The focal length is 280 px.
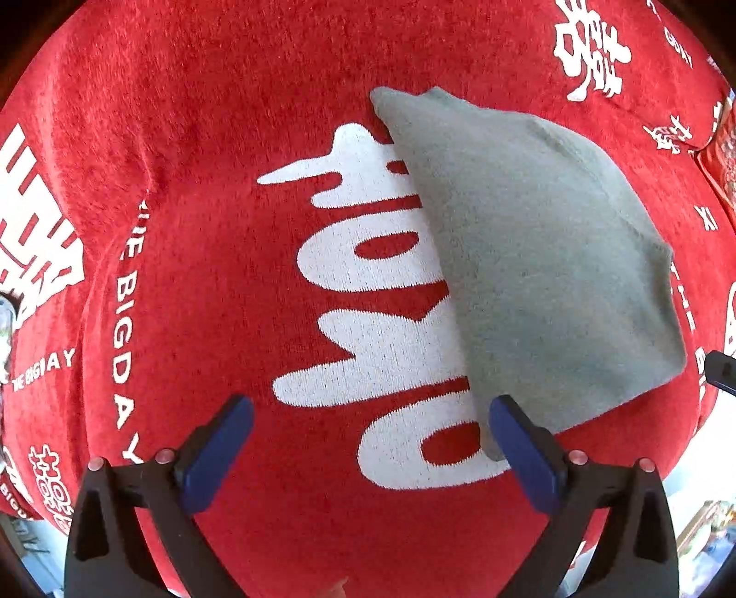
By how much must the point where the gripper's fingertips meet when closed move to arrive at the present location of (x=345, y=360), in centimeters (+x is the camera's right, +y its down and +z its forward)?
(-1.4, -0.6, 4.1)

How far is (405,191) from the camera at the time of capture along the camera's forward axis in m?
0.207

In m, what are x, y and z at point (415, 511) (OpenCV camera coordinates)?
(0.028, 0.123, 0.143)

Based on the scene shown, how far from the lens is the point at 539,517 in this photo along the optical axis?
128mm

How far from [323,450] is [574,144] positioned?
1.076 feet

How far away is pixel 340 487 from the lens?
0.151 metres

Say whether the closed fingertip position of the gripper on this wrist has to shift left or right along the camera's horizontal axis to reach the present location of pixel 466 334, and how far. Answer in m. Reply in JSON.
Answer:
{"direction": "right", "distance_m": 0.059}

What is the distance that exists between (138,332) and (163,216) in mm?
126

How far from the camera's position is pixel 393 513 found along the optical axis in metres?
0.144

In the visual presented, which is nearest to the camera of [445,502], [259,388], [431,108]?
[445,502]

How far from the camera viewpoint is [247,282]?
19.6 centimetres

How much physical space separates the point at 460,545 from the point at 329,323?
178mm

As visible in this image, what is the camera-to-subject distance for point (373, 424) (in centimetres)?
15.9

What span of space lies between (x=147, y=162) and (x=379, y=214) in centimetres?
24.0

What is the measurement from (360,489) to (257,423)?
0.078m

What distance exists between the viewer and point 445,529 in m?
0.139

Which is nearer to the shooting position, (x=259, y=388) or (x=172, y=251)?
(x=259, y=388)

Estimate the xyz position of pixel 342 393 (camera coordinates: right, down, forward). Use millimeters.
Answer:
(-16, 48, 166)

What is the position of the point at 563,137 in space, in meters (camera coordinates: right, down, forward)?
(0.181, -0.164, 0.180)

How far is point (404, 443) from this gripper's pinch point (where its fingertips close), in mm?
52

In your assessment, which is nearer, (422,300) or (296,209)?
(422,300)

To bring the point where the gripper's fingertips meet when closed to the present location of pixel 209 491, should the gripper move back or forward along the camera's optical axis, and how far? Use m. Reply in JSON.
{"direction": "back", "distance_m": 0.063}

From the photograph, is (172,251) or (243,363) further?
(172,251)

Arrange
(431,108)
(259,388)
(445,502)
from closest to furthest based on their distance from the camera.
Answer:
(445,502) < (259,388) < (431,108)

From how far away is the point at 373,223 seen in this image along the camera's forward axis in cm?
19.9

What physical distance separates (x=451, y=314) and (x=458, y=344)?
19mm

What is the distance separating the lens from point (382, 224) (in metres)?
0.198
